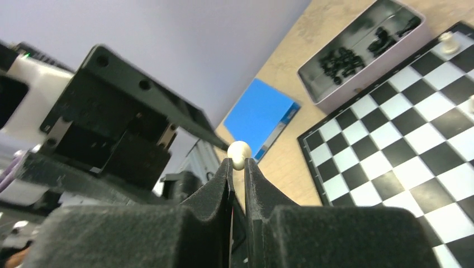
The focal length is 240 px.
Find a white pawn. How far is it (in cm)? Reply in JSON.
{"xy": [450, 47], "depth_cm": 30.8}
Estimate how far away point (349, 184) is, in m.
0.34
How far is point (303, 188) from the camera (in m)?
0.42
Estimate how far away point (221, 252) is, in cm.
7.0
